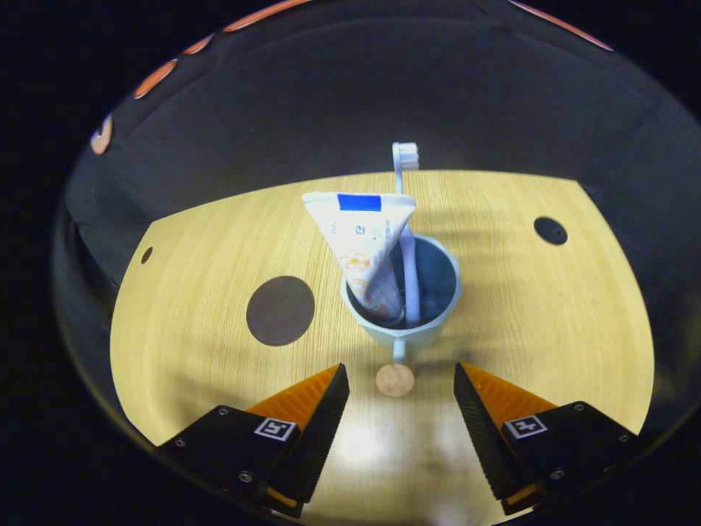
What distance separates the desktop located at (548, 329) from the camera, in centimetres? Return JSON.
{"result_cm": 16.3}
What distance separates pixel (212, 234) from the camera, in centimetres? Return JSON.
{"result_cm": 37.9}
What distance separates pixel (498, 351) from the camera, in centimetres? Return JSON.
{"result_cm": 17.0}
